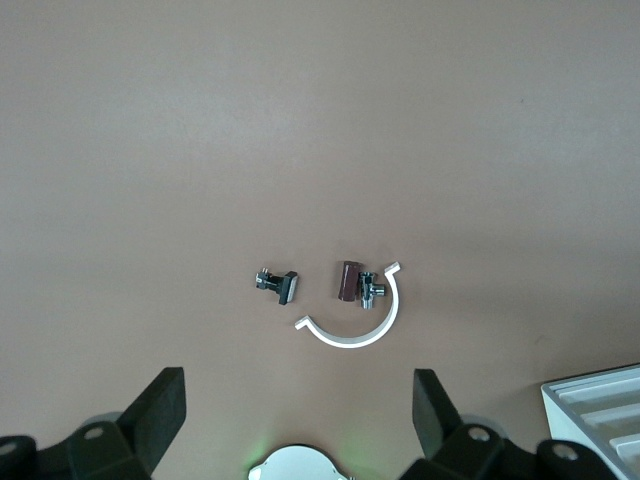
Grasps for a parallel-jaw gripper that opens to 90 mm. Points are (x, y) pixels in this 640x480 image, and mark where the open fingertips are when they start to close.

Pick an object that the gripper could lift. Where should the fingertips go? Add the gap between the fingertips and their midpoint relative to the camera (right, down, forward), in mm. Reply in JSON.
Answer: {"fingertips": [[339, 301], [366, 261]], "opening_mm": 81, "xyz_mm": [49, 61, 635]}

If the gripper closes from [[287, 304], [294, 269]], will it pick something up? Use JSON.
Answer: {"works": true}

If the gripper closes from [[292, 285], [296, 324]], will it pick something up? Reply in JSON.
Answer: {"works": false, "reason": "finger_hits_object"}

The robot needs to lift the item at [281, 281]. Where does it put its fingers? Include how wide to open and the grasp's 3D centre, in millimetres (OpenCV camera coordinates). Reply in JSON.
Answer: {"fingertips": [[280, 266], [283, 306]], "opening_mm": 68, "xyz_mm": [-68, 71, 644]}

